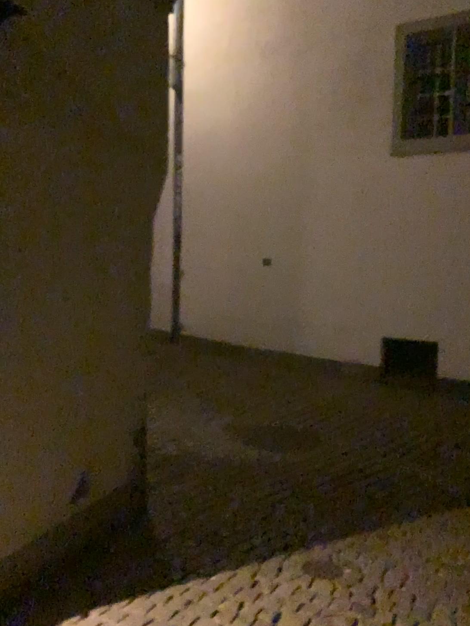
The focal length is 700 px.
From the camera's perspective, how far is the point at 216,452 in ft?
15.8

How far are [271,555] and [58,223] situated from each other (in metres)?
1.86

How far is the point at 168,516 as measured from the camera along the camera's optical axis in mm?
3780

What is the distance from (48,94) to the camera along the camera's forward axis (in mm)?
2930

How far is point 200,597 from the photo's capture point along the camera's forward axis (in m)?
2.99

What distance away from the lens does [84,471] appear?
3.36 m

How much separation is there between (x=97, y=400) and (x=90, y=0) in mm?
1877

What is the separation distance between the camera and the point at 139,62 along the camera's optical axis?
3.54 metres

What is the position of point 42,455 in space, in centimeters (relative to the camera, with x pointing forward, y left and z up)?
(305, 83, -61)

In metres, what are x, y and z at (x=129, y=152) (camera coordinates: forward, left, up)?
(3.56, 0.54, 0.82)

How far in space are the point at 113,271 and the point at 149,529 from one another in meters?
1.33

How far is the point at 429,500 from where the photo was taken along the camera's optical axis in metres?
4.18

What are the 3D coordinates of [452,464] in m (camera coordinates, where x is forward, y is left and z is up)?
(4.76, -1.49, -1.05)

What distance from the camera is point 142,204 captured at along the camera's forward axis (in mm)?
3656

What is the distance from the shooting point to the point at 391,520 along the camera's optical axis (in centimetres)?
387
